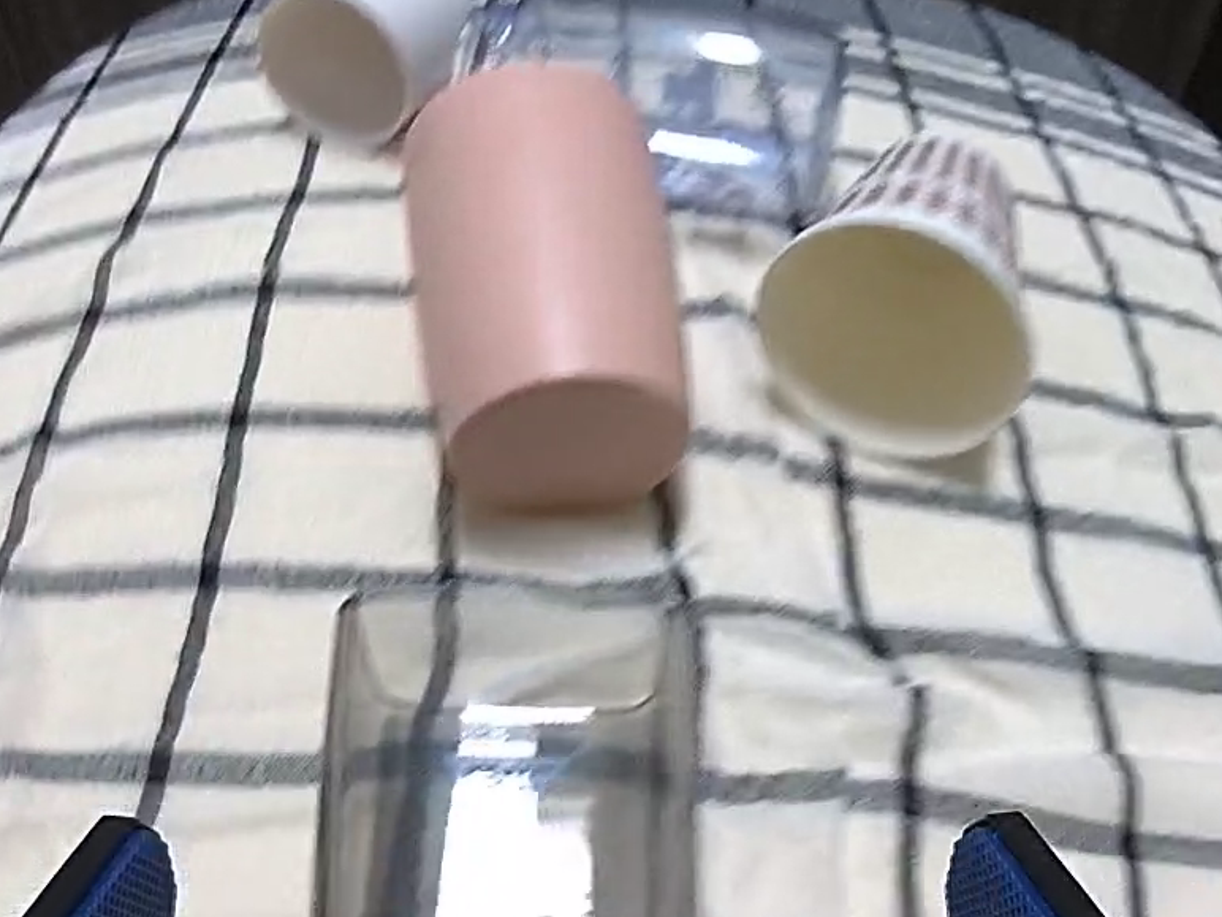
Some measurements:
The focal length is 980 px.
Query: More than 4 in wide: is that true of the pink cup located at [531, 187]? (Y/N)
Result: N
